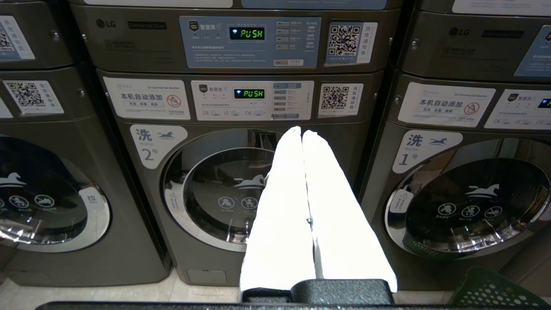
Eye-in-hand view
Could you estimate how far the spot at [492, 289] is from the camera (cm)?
about 102.1 centimeters
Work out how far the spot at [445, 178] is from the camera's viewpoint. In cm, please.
about 81.1 centimeters
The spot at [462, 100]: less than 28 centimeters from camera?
no
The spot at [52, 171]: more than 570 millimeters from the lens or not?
yes
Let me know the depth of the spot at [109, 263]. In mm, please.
about 1105 millimeters
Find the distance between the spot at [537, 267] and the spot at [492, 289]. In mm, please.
about 231 millimeters
